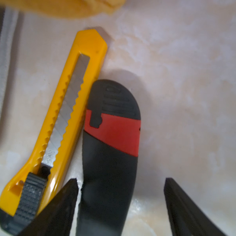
<question>If you want to line up with the yellow knife located at (58, 114), is it a left or a right move?</question>
<answer>Left.</answer>
<question>What distance lies between the black-and-red knife located at (112, 153) and the tips of the gripper?</question>
<answer>2.8 centimetres.</answer>
<question>Tell me whether the jaws would still fall short of the yellow knife located at (58, 114) once pushed 1 centimetre along their axis.</question>
<answer>Yes.</answer>
